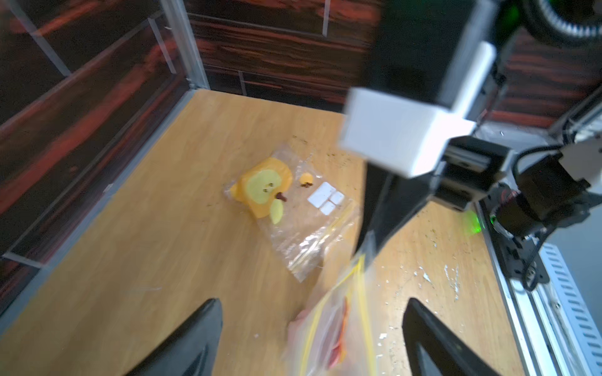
The forward distance from the fingertips along the gripper's pointing direction to the limp bag at x=304, y=213 is 27.3 cm.
The left-right offset of the limp bag at x=304, y=213 with respect to the end effector is 0.7 cm to the left.
